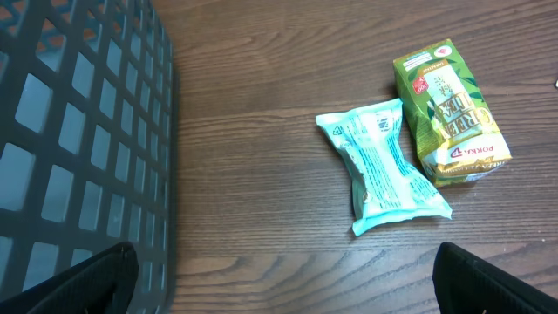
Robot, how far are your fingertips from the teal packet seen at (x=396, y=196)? 17 centimetres from the fingertips.
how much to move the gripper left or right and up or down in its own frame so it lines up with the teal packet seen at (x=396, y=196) It's 10 centimetres to the right and 6 centimetres down in the gripper's frame.
